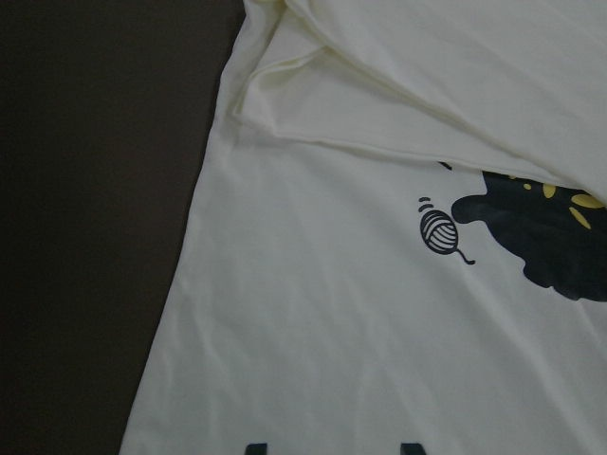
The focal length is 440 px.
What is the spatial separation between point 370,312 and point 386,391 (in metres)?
0.048

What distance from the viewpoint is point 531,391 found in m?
0.289

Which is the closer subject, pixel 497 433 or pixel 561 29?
pixel 497 433

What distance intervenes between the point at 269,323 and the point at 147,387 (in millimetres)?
75

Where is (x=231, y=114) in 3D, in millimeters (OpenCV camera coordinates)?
(-45, -73, 278)

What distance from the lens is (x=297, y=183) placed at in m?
0.280

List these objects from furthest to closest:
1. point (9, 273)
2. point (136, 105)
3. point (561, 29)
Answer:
point (561, 29) → point (136, 105) → point (9, 273)

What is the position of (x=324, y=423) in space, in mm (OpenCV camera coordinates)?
(12, 113, 258)

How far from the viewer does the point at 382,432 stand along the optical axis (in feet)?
0.860

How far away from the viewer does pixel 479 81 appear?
0.323 meters

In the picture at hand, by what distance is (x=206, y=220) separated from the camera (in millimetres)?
264

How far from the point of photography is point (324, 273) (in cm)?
27.4

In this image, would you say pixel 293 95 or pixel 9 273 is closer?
pixel 9 273

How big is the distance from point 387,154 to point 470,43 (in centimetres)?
11.6

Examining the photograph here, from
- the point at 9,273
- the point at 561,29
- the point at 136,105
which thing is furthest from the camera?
the point at 561,29

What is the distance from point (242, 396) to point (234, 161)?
14.0 centimetres

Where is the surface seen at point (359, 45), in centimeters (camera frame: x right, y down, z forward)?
(3.9, -12.8, 30.5)

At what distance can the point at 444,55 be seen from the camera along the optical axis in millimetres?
320

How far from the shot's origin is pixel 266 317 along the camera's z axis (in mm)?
262

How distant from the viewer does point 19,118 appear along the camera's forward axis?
25.1 cm

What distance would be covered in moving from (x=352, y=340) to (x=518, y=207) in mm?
155

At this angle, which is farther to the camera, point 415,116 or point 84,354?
point 415,116

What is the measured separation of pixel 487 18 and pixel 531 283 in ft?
0.662
